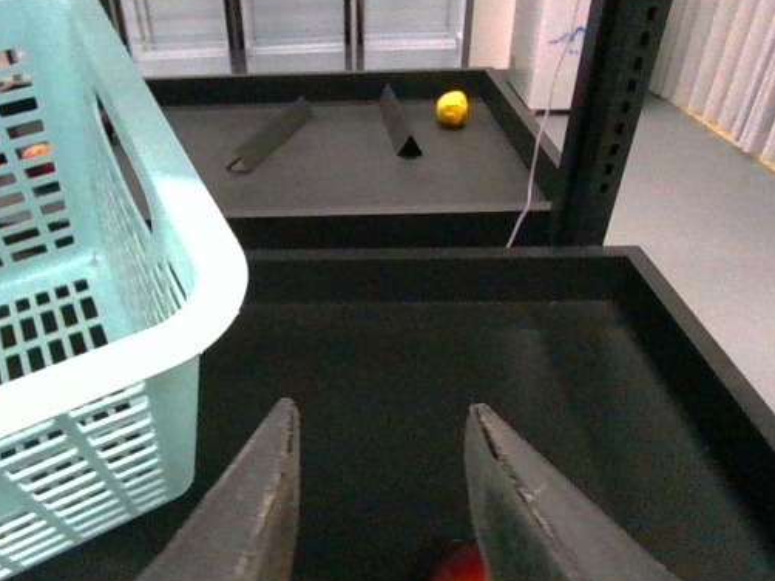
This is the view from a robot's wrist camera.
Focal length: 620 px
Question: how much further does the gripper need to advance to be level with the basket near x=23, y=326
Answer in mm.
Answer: 270mm

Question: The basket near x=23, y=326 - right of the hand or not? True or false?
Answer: false

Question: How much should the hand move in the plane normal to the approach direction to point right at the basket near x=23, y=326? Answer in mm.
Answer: 217mm to the left; 162mm down

